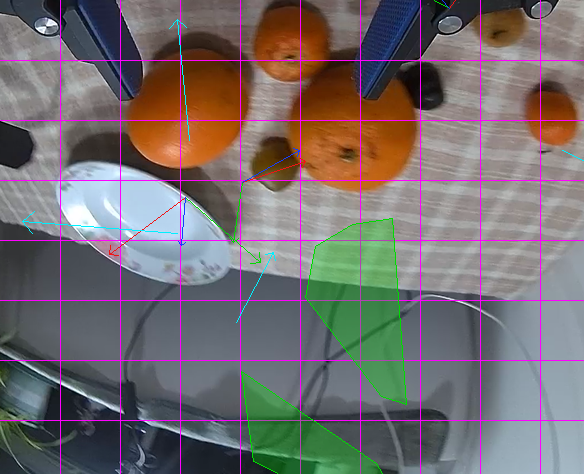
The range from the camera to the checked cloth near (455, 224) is 27.2 cm.
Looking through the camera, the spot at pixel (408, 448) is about 39.0 cm away.
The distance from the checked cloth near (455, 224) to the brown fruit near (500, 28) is 17.7 cm.
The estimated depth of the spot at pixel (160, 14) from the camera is 15.7 cm.
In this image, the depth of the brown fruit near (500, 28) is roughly 12.0 cm.
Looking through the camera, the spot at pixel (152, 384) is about 44.7 cm away.
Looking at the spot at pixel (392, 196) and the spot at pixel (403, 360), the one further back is the spot at pixel (403, 360).
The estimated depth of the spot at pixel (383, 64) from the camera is 8.9 cm.
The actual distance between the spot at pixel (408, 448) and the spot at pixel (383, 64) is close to 47.5 cm.
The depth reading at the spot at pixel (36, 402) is 47.6 cm.
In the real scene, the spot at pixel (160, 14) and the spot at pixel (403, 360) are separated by 50.7 cm, point to point.
